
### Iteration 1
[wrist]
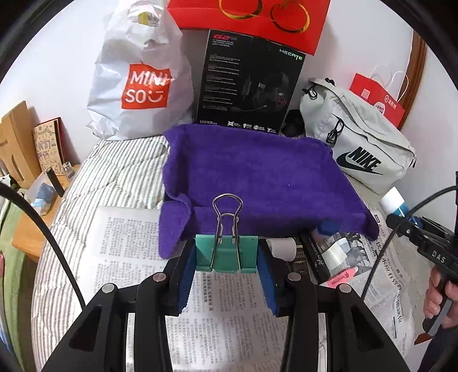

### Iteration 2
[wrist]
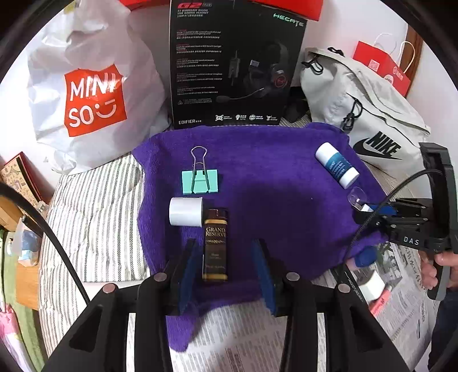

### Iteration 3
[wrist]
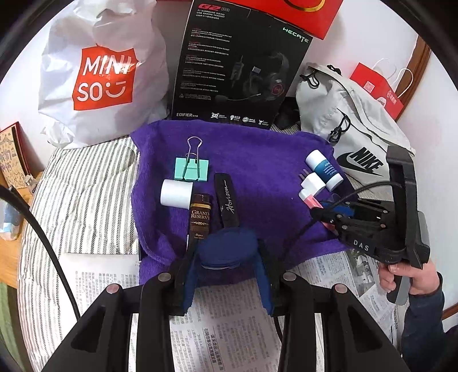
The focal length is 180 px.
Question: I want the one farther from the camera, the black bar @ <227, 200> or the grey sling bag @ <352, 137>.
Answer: grey sling bag

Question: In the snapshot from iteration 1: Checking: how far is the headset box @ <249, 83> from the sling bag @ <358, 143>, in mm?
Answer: 284

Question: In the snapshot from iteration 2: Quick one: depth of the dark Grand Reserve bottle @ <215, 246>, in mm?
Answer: 160

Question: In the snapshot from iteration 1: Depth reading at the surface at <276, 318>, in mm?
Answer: 153

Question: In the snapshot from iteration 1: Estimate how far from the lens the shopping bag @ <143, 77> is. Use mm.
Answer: 217

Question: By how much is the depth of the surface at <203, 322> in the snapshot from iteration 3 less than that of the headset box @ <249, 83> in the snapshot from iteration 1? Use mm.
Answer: 178

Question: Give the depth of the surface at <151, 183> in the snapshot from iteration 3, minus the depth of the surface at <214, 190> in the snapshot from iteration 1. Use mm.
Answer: -86

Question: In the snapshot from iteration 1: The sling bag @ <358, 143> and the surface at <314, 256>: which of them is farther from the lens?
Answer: sling bag @ <358, 143>

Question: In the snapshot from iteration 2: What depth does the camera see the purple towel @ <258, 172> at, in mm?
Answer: 235

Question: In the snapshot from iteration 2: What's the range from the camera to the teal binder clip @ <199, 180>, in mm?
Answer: 200

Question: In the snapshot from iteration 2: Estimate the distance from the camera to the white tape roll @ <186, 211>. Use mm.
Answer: 161

